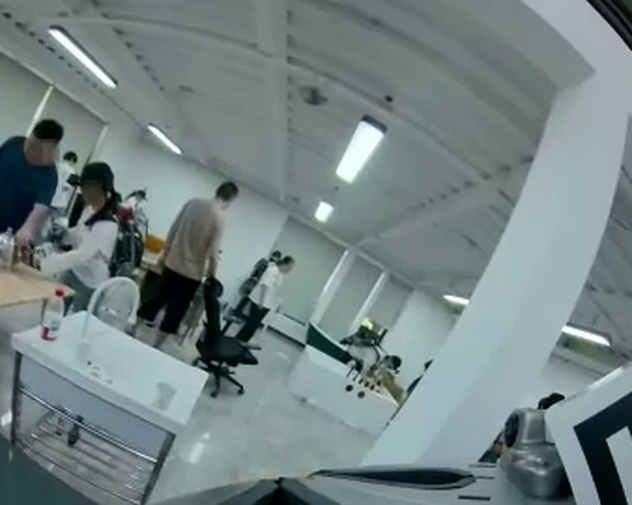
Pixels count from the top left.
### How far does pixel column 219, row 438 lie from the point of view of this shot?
~1.72 meters

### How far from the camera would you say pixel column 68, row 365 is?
~0.66 meters

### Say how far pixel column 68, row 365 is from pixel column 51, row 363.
~0.07 meters

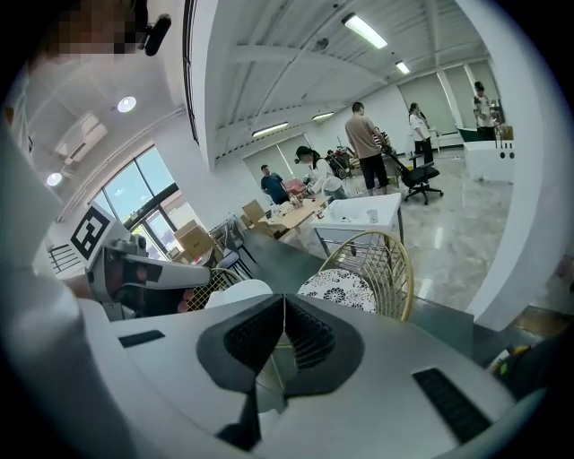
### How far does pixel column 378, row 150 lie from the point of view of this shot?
~1.83 meters

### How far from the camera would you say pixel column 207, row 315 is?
~0.06 meters

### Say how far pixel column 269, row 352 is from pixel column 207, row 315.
~0.06 meters

